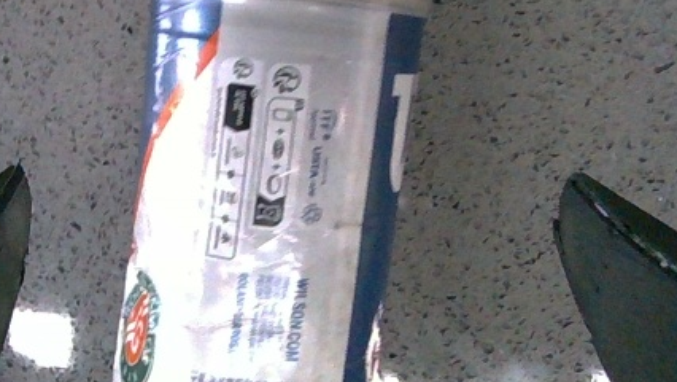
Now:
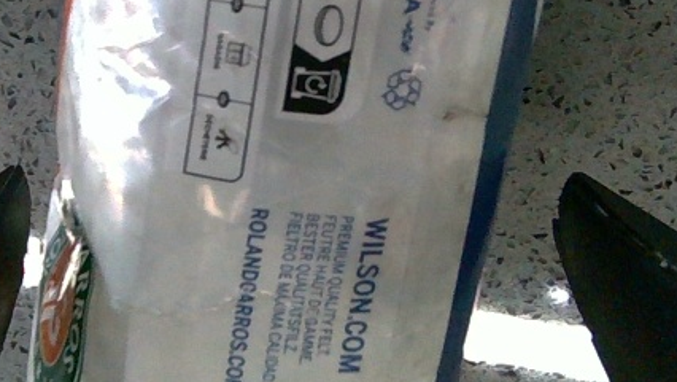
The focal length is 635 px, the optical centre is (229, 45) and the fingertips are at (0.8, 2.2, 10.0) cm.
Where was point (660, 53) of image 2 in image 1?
[519, 172]
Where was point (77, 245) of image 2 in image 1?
[148, 295]
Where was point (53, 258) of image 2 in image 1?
[131, 305]
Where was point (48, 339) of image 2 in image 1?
[131, 350]
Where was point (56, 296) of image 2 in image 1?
[135, 326]
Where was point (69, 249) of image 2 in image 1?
[142, 298]
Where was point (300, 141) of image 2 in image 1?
[262, 239]
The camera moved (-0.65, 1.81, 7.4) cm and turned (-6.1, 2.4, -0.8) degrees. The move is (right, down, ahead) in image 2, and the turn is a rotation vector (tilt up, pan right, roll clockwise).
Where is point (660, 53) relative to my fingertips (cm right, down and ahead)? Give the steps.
Same point in image 1: (519, 172)
Lens distortion: small
Without the rotation = (519, 172) rotated by (6.1, -2.4, 0.8) degrees = (482, 105)
Shift in x = 482 - 660 = -178 px
Pixels from centre = 482 - 229 = 253 px
Depth = (focal length * move right - pixels from centre * move ahead) / shift = (635 * (-0.65) - 253 * 7.4) / (-178) = (-412.75 - 1872.2) / (-178) = -2284.95 / (-178) = 12.8 cm
Right of the camera = (x - centre x) * depth / focal length = (660 - 229) * 12.8 / 635 = 8.7 cm
Down from the camera = (y - centre y) * depth / focal length = (53 - 45) * 12.8 / 635 = 0.2 cm
From the fingertips = (right, down, depth) - fingertips = (8.7, 0.2, 12.8) - (0.8, 2.2, 10.0) = (7.9, -2.0, 2.8) cm
Between the fingers? no
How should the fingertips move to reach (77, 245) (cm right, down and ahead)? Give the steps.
Same point in image 1: (148, 295)
Lens distortion: small
Without the rotation = (148, 295) rotated by (6.1, -2.4, 0.8) degrees = (121, 220)
Shift in x = 121 - 77 = 44 px
Pixels from centre = 121 - 229 = -108 px
Depth = (focal length * move right - pixels from centre * move ahead) / shift = (635 * (-0.65) - (-108) * 7.4) / 44 = (-412.75 - (-799.2)) / 44 = 386.45 / 44 = 8.8 cm
Right of the camera = (x - centre x) * depth / focal length = (77 - 229) * 8.8 / 635 = -2.1 cm
Down from the camera = (y - centre y) * depth / focal length = (245 - 45) * 8.8 / 635 = 2.8 cm
From the fingertips = (right, down, depth) - fingertips = (-2.1, 2.8, 8.8) - (0.8, 2.2, 10.0) = (-2.9, 0.6, -1.2) cm
Between the fingers? maybe
